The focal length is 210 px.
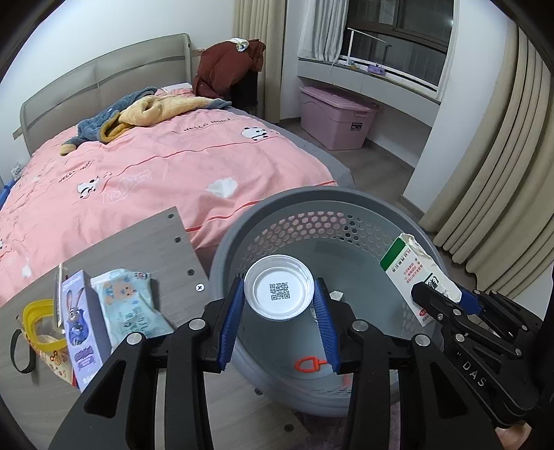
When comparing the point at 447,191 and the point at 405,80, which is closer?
the point at 447,191

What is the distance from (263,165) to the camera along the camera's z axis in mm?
494

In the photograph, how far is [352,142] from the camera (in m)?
1.716

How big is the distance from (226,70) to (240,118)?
27.34 inches

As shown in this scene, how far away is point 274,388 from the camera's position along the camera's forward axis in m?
0.126

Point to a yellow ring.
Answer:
(40, 322)

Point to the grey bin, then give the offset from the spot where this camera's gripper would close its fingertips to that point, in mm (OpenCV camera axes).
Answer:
(312, 204), offset (46, -77, 151)

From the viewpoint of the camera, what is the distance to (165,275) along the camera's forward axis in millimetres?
205

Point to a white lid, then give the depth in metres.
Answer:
[279, 291], 0.123 metres

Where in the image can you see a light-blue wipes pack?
(128, 305)

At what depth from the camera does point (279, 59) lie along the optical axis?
144.4 cm

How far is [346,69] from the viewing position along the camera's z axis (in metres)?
1.278

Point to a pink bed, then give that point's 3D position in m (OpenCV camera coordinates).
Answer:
[156,156], at (-0.302, -0.199, 0.440)

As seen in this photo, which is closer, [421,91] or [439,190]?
[439,190]

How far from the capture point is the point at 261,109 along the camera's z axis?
71.47 inches

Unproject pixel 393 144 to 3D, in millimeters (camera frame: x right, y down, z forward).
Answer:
(1092, -868, 1666)

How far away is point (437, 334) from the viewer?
0.153 m

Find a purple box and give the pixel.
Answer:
(81, 325)

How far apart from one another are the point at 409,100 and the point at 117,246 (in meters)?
1.698

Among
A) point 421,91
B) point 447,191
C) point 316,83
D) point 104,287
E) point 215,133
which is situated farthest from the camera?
point 316,83

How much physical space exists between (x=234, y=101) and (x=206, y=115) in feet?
2.067

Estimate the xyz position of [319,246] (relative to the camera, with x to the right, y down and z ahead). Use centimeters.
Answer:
(6.6, 1.6, 34.2)

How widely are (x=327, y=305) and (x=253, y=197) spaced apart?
35.8 centimetres
